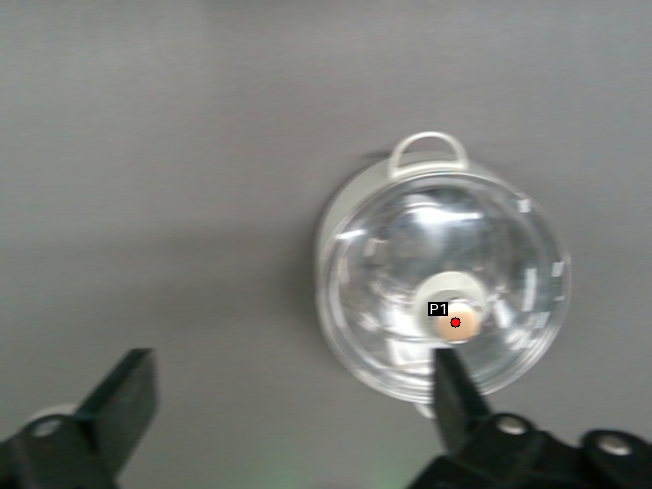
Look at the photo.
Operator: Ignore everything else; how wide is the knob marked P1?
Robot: Around 0.040 metres, I'd say.
